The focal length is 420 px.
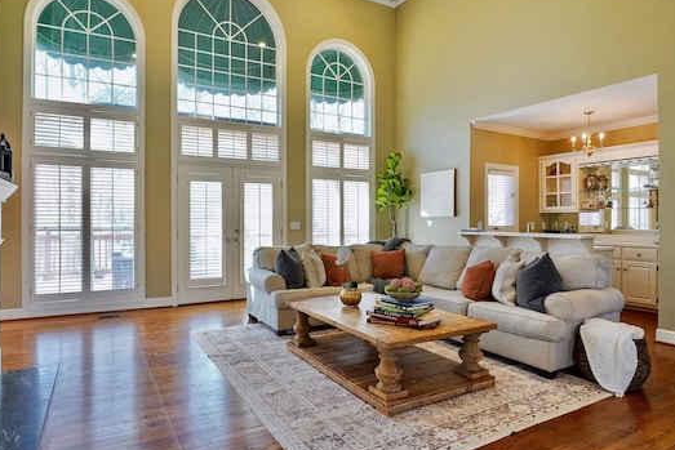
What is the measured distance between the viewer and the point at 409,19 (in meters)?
7.55

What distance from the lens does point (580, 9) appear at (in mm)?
5066

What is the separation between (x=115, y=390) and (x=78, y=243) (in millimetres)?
2985

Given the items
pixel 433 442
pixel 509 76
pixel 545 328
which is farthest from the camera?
pixel 509 76

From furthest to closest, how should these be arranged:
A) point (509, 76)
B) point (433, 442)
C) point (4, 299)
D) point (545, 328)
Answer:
point (509, 76)
point (4, 299)
point (545, 328)
point (433, 442)

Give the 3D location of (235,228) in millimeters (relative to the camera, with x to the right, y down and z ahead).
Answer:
(-1561, 55, 6246)

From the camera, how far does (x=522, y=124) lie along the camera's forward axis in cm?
665

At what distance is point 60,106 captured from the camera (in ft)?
16.6

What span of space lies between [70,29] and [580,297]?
256 inches

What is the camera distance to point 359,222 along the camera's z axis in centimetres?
746

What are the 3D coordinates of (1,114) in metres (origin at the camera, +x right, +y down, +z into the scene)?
(-4.02, -1.33, 4.71)

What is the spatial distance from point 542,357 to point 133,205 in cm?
504

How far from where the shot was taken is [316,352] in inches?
141

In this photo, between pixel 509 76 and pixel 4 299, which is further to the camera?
pixel 509 76

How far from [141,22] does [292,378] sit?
204 inches

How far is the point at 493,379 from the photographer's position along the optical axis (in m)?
3.07

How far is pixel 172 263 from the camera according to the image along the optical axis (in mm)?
5769

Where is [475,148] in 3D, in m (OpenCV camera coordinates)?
(2.10, -1.17, 6.49)

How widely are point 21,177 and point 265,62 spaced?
380cm

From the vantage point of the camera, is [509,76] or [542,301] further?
[509,76]

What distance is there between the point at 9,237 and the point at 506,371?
5.56 meters

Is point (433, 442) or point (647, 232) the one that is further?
point (647, 232)

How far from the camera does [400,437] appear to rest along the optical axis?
2.35 metres
